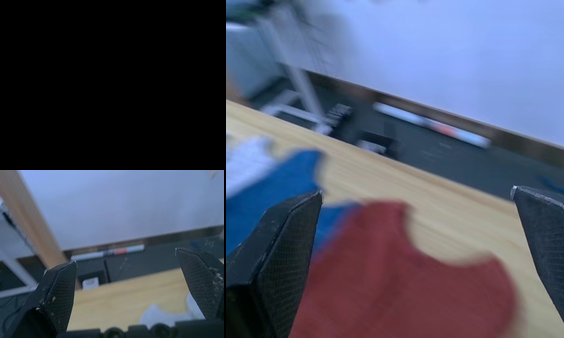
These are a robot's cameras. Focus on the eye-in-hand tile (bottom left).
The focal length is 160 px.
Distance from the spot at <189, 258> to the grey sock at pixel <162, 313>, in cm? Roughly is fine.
approx 23 centimetres
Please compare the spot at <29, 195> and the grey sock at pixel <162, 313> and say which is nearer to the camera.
I'd say the spot at <29, 195>.
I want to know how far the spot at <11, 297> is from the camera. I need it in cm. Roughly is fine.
Looks like 112 centimetres.
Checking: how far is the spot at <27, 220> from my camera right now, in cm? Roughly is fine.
The camera is 25 centimetres from the spot at <27, 220>.
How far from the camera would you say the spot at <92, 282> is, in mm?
991 millimetres.
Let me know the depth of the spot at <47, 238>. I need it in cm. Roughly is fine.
About 29 centimetres.
